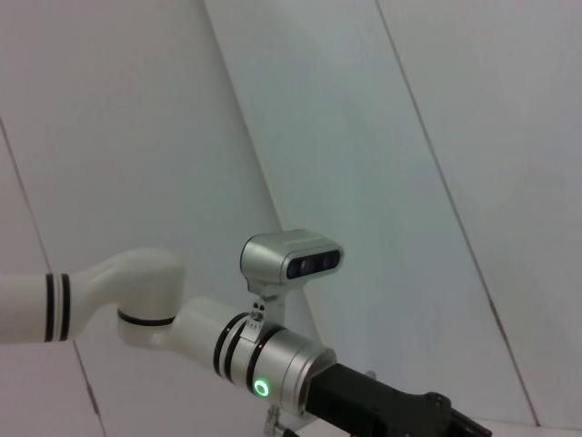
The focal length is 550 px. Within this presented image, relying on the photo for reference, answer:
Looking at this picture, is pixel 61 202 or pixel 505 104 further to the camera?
pixel 61 202

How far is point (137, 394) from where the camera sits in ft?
2.861

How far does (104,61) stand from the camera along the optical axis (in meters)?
0.883

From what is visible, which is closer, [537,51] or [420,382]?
[537,51]

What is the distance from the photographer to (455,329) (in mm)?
729

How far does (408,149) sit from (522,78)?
0.556 feet

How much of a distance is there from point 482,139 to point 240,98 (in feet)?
1.543

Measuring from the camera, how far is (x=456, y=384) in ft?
2.458

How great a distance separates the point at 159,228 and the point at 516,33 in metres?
0.601

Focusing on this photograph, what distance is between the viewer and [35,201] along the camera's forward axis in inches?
32.92

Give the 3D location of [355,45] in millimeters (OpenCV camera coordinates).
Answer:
(77, -231, 731)

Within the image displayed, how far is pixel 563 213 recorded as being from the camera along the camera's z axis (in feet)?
1.906

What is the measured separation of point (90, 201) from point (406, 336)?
1.720 feet

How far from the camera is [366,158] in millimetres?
773

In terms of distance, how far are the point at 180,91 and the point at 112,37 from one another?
0.433 ft

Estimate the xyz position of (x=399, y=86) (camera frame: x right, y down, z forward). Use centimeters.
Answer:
(12.9, -16.7, 69.5)

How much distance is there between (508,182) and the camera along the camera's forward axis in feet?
2.033

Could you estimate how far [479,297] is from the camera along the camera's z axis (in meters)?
0.687

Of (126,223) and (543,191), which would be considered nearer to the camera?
(543,191)

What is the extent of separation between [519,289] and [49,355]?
0.658 meters

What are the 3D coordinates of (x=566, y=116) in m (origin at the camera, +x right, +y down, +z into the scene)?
(0.269, -0.103, 0.557)
